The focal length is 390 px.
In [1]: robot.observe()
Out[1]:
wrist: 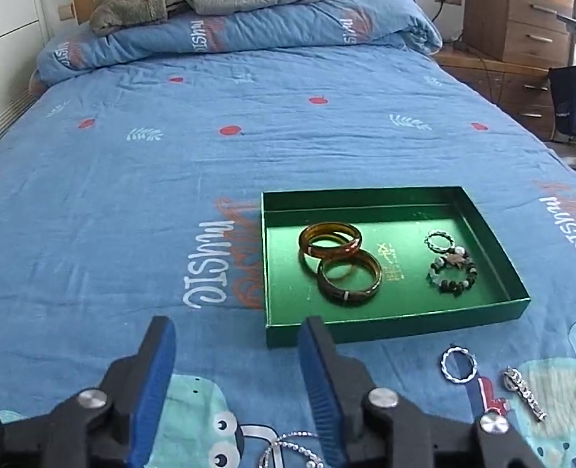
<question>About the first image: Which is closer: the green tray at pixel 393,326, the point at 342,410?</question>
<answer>the point at 342,410</answer>
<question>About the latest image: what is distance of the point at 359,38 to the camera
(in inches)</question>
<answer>50.8 inches</answer>
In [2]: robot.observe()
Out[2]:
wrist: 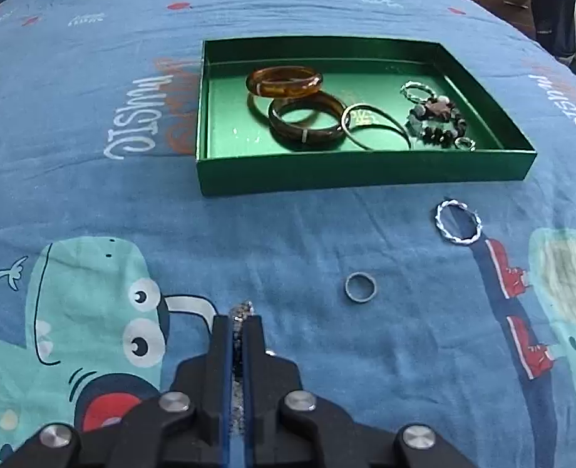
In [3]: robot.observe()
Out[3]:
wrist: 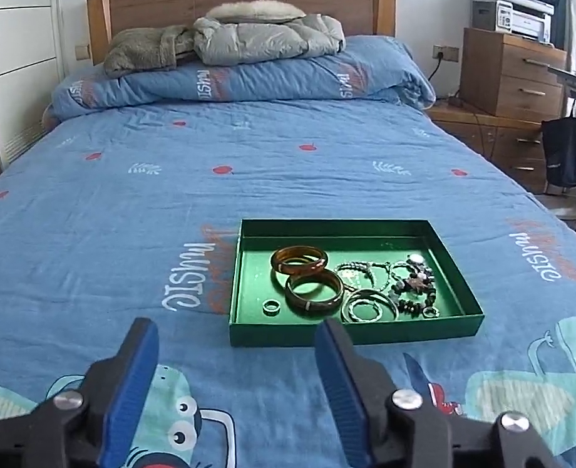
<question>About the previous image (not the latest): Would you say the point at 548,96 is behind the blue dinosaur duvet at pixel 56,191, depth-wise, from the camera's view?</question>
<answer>yes</answer>
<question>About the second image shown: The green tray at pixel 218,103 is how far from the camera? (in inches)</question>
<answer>14.3 inches</answer>
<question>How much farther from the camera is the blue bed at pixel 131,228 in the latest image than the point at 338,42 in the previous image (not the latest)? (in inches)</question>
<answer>7.5 inches</answer>
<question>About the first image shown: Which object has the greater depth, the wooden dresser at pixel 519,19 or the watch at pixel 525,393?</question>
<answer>the wooden dresser</answer>
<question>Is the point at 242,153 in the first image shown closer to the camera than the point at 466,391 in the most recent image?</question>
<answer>no</answer>
